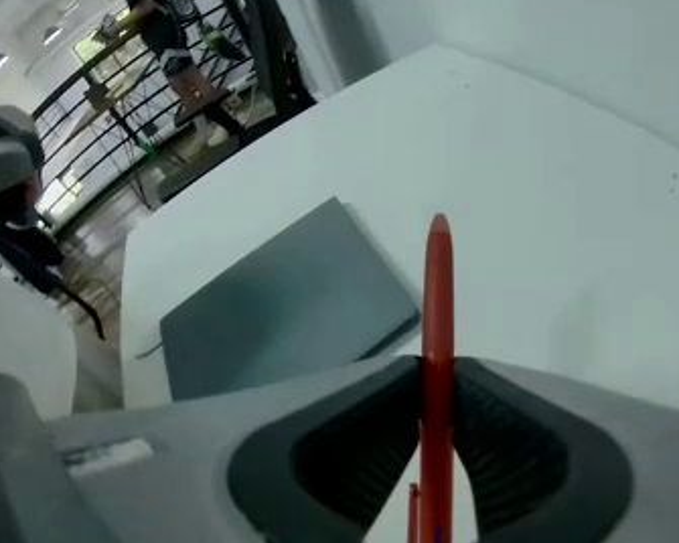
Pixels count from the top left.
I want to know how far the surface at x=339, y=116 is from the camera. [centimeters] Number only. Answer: 40.7
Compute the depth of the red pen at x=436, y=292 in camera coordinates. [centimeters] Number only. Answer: 12.2
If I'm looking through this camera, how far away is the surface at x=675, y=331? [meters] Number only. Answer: 0.134
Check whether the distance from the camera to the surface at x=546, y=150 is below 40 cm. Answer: yes
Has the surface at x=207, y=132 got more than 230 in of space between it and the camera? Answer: no
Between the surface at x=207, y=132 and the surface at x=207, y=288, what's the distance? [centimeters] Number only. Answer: 255.2
